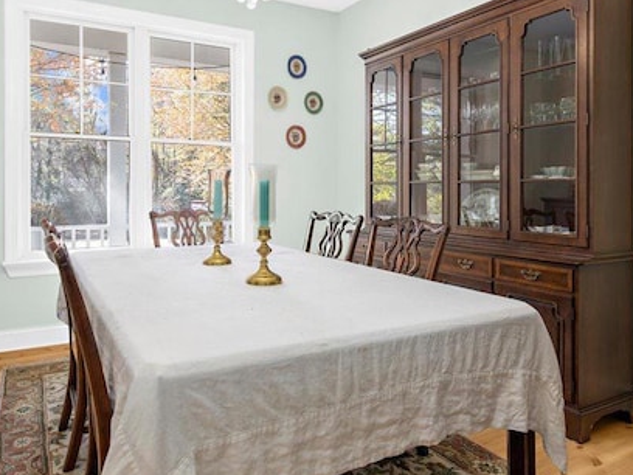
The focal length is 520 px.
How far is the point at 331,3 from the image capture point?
14.4 ft

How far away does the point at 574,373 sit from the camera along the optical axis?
2433 mm

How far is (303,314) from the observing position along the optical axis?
4.49 feet

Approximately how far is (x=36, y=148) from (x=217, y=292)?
103 inches

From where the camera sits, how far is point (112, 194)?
3.80 meters

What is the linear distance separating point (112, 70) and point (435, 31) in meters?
2.34

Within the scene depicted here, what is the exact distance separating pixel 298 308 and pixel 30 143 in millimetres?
2916

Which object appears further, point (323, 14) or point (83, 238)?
point (323, 14)

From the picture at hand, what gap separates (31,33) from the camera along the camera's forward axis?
133 inches

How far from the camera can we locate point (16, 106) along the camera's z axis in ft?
10.8

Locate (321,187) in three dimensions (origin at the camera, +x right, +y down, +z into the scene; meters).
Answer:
(0.04, -0.46, 4.66)

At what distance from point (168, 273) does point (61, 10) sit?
100 inches

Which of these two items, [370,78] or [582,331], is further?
[370,78]

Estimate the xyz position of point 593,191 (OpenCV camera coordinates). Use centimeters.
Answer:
(124, -22, 241)

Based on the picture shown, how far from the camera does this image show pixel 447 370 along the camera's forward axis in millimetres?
1323

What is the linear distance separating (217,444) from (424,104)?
2.72 meters

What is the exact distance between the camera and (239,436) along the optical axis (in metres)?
1.06

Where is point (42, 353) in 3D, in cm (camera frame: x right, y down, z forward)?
(-183, 76, 341)

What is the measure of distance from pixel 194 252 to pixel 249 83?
2135 millimetres

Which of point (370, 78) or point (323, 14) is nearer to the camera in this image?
point (370, 78)

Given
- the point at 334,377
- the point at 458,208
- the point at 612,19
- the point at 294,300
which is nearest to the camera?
the point at 334,377

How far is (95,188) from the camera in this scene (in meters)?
3.73

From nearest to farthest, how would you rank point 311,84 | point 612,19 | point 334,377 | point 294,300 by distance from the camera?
point 334,377 < point 294,300 < point 612,19 < point 311,84
